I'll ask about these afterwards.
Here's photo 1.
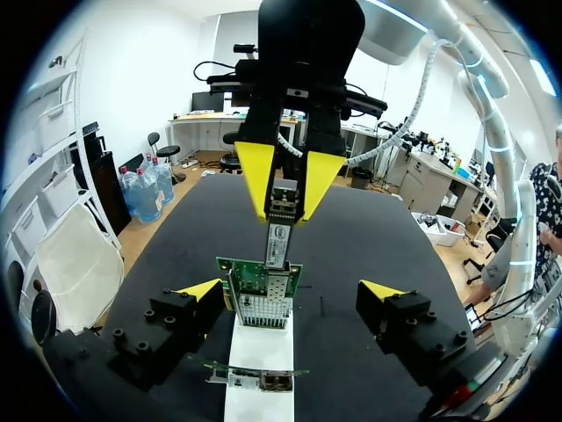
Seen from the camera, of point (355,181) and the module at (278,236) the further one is point (355,181).
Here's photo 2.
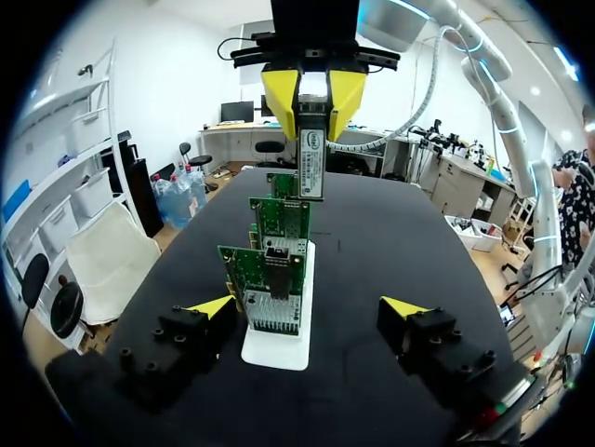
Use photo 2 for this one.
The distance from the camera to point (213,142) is 2.65 m.
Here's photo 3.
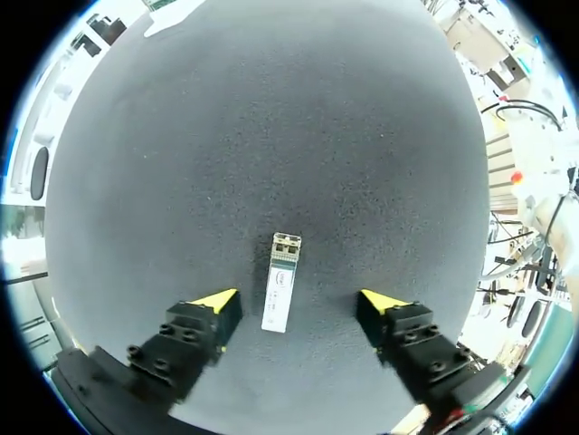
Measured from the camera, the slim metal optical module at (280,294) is 0.09 m away.
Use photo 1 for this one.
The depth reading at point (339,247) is 0.36 m.
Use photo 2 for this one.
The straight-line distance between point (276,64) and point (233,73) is 3.50 m.
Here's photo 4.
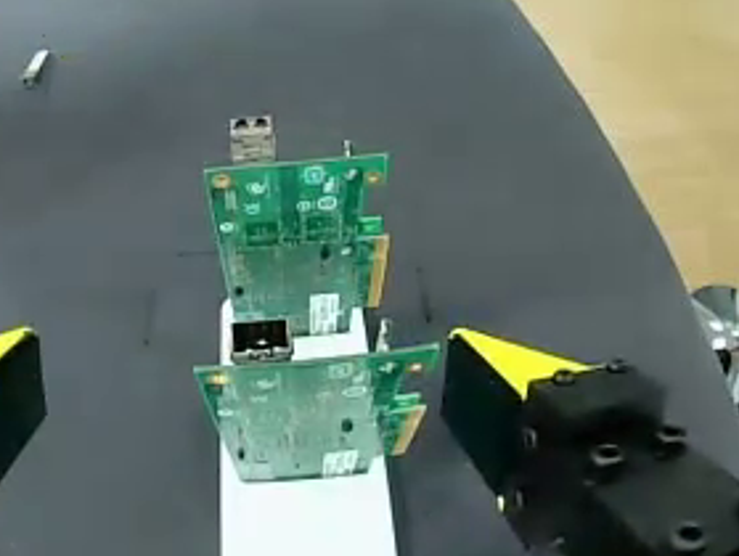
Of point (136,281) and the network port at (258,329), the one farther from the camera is point (136,281).
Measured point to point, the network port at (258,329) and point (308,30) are 0.44 m apart.
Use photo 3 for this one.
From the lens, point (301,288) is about 0.10 m away.
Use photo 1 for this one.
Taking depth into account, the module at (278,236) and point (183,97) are 3.16 m apart.
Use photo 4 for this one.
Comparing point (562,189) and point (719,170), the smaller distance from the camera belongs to point (562,189).
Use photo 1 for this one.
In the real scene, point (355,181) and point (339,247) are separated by 2.09 m, point to point.
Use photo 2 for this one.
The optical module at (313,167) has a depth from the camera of 0.12 m.
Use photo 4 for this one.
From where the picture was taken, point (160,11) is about 0.52 m away.
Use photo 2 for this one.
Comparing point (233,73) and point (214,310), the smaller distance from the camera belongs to point (214,310).
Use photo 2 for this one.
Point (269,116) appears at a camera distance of 2.54 m.
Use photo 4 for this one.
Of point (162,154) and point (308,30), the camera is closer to point (162,154).
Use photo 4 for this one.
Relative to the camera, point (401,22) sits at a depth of 0.51 m.
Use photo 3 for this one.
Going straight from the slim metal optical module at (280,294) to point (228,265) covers 0.03 m.
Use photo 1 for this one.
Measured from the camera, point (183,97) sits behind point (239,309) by 1.92 m.
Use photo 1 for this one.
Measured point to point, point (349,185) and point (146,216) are 2.41 m apart.
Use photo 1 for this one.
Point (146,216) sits 1.36 m from the camera.
